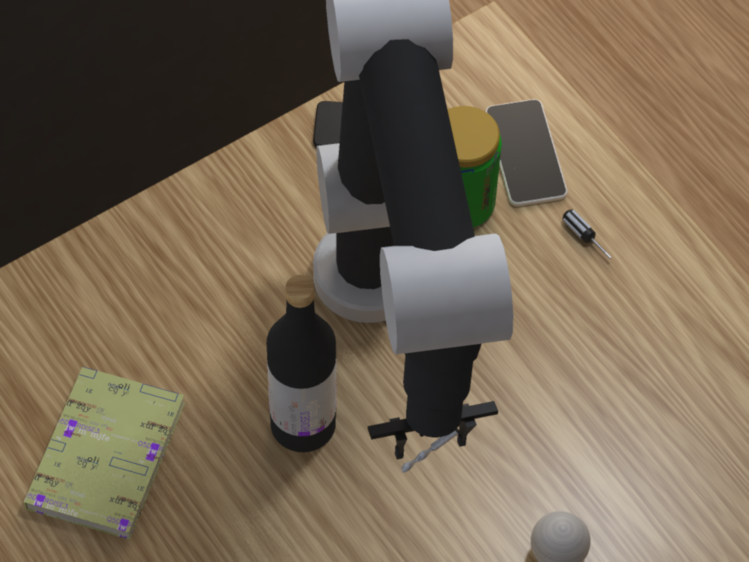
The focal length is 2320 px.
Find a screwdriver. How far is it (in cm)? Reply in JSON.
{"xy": [581, 228], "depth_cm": 281.5}
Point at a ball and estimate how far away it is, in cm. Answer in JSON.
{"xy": [560, 538], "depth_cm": 254.5}
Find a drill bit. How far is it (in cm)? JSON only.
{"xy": [433, 448], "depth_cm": 234.5}
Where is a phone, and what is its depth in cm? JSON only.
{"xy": [527, 154], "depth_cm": 288.5}
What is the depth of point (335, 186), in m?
2.573
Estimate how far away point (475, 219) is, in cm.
281.4
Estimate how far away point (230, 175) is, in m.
2.871
